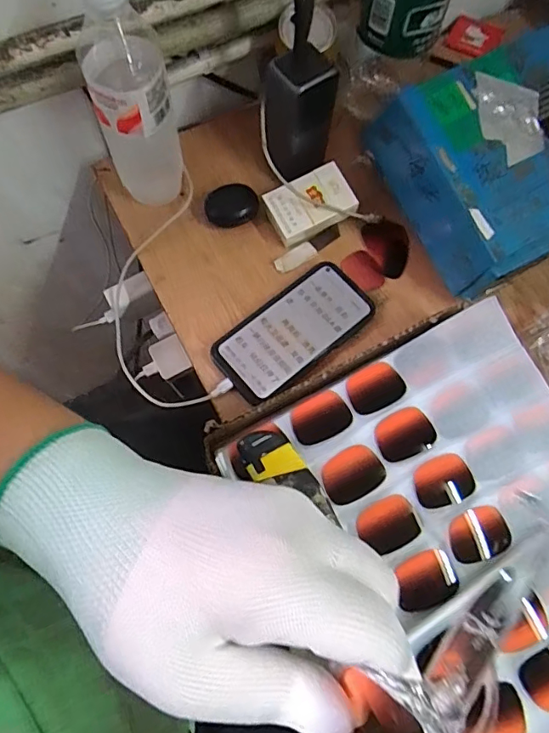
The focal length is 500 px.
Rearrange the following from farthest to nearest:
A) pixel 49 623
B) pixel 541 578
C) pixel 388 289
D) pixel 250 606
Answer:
pixel 388 289 → pixel 541 578 → pixel 49 623 → pixel 250 606

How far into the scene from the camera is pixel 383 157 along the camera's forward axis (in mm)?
516

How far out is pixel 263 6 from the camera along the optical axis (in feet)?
1.655

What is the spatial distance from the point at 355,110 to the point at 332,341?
331mm

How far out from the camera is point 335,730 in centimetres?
17.2

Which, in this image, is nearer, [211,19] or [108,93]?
[108,93]

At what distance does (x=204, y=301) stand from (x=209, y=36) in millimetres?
268

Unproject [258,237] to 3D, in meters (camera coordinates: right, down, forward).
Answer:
(-0.017, -0.143, 0.550)

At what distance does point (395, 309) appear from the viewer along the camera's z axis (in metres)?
0.526

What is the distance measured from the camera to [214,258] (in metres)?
0.540

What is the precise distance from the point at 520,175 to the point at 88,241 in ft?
1.809

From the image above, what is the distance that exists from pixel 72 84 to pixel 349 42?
1.093 ft

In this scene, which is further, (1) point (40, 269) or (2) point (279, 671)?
(1) point (40, 269)

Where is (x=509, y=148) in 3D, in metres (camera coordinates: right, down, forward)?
(0.220, -0.205, 0.466)

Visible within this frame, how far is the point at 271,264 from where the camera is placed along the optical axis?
54.5 centimetres

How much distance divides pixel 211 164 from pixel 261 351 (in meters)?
0.254

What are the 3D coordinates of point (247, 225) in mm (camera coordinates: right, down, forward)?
(-30, -157, 554)

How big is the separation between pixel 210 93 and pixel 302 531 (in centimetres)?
57.9

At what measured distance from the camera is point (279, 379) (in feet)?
1.580

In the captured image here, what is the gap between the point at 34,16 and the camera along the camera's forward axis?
0.416 meters

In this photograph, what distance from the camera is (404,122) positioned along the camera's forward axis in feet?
1.512

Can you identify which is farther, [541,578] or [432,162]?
[432,162]

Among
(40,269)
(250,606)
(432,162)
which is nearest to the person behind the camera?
(250,606)
